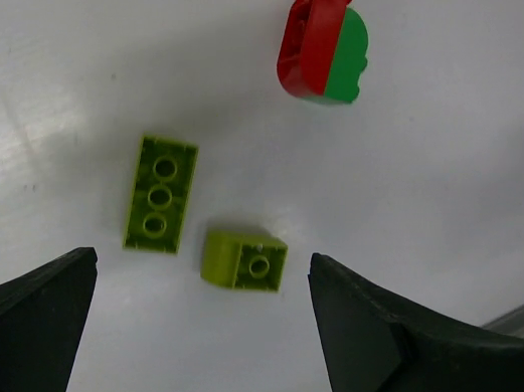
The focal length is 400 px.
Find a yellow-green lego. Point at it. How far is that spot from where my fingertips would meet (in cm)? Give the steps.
Where the fingertips would meet: at (200, 261), depth ≈ 14.9 cm
Yellow-green lego: at (168, 160), depth ≈ 21.9 cm
Ahead = object depth - fingertip depth = 21.9 - 14.9 = 7.0 cm
Right of the fingertips ≈ -2.0 cm
Down from the fingertips ≈ -4.8 cm
Straight-line distance = √(ahead² + right² + down²) = √(7.0² + (-2.0)² + (-4.8)²) = 8.7 cm
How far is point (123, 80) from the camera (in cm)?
22.1
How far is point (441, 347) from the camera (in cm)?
6.3
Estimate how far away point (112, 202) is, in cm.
23.6
